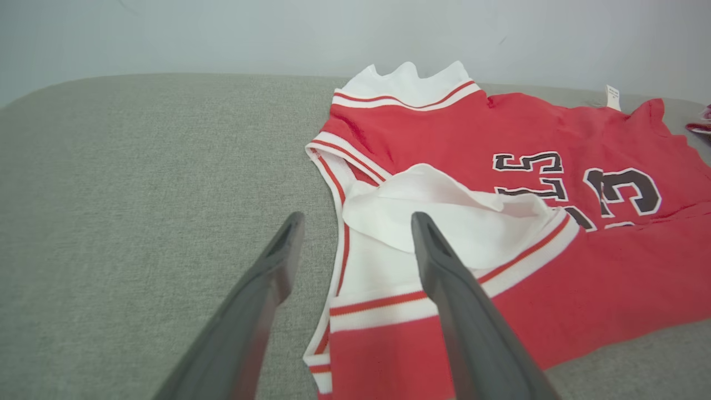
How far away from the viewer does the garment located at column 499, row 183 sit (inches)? 7.9 in
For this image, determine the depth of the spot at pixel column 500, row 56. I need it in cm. 46.5 cm
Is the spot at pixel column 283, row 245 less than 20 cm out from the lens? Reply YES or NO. YES
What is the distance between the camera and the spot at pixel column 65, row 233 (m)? 0.154 m
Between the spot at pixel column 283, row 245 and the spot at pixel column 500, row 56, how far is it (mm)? 533 mm
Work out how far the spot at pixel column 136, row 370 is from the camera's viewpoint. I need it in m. 0.118 m
